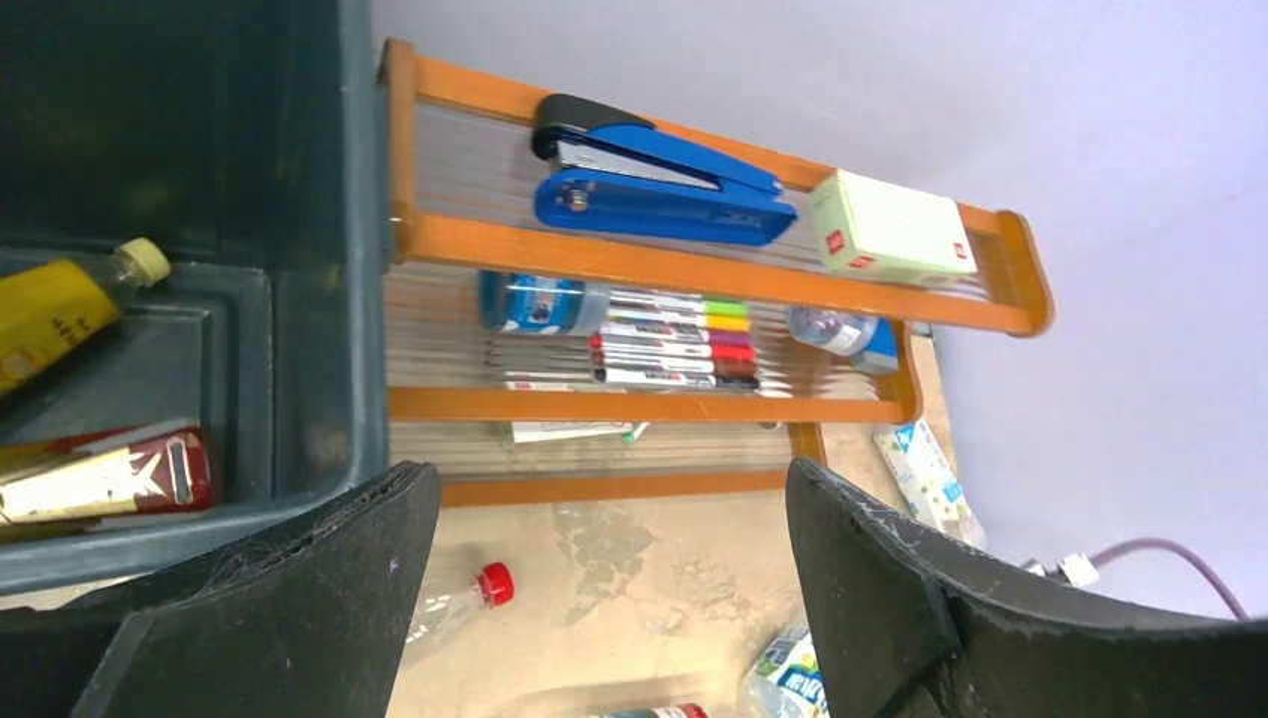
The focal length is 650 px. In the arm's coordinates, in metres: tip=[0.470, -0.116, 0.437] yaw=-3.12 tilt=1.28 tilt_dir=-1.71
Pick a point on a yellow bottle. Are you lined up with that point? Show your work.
Yellow bottle: pixel (63, 298)
Where the gripper would land, going straight down: (363, 584)
Error right in the picture ≈ -0.210 m
Error up in the picture ≈ 0.158 m
Picture right, in the arm's axes = (cos(yaw), sin(yaw)) = (cos(-3.12), sin(-3.12)) = (-1.000, -0.022)
Picture up, in the arm's axes = (-sin(yaw), cos(yaw)) = (0.022, -1.000)
Move = error right · picture right + error up · picture up = -0.210 · (-1.000, -0.022) + 0.158 · (0.022, -1.000) = (0.213, -0.153) m
Goal = tip + move = (0.470, -0.116) + (0.213, -0.153) = (0.683, -0.269) m
Length of the move = √(0.213² + (-0.153)²) = 0.262 m
Lined up (within 0.02 m)? 0.262 ≥ 0.02, so no
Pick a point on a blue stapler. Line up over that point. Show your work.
Blue stapler: pixel (636, 183)
Where the gripper would land, going straight down: (363, 584)
Error right in the picture ≈ 0.055 m
Error up in the picture ≈ 0.165 m
Picture right, in the arm's axes = (cos(yaw), sin(yaw)) = (cos(-3.12), sin(-3.12)) = (-1.000, -0.022)
Picture up, in the arm's axes = (-sin(yaw), cos(yaw)) = (0.022, -1.000)
Move = error right · picture right + error up · picture up = 0.055 · (-1.000, -0.022) + 0.165 · (0.022, -1.000) = (-0.051, -0.166) m
Goal = tip + move = (0.470, -0.116) + (-0.051, -0.166) = (0.419, -0.282) m
Length of the move = √((-0.051)² + (-0.166)²) = 0.174 m
Already lined up (within 0.02 m)? 0.174 ≥ 0.02, so no
